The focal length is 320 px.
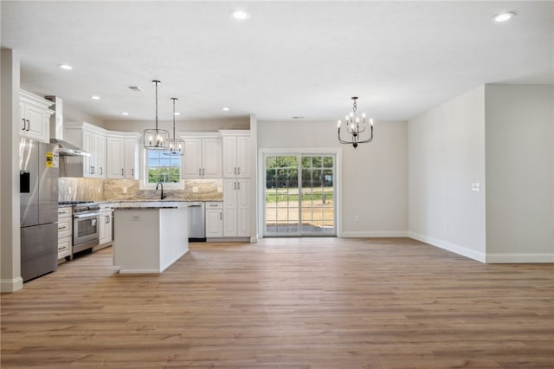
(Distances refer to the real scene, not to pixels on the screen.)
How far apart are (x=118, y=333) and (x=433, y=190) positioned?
617 cm

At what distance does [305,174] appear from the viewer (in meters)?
7.97

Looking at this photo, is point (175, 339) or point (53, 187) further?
point (53, 187)

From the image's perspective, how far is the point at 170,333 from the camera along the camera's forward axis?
2625 millimetres

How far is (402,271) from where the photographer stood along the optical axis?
453 cm

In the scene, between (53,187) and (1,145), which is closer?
(1,145)

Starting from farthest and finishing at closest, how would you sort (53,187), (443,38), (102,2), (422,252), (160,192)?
1. (160,192)
2. (422,252)
3. (53,187)
4. (443,38)
5. (102,2)

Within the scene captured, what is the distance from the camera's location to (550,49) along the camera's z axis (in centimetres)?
382

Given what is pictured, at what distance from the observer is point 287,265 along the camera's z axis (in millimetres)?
4938

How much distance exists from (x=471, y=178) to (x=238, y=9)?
463 cm

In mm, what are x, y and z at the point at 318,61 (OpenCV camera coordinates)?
(539, -1572, 4137)

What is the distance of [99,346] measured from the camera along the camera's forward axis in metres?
2.41

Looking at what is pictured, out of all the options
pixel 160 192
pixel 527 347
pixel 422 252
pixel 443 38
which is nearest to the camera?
pixel 527 347

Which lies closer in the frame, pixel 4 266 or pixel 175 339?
pixel 175 339

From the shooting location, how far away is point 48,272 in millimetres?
4523

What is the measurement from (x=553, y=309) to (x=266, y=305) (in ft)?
9.12

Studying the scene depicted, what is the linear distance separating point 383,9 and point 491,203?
12.2 feet

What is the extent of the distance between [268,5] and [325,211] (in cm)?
578

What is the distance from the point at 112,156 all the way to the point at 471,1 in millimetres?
6999

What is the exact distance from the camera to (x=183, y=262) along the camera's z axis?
17.0 feet

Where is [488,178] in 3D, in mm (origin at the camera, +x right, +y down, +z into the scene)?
(3315, -102, 5047)

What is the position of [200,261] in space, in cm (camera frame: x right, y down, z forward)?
(-126, 126, 530)

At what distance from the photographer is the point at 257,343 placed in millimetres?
2447
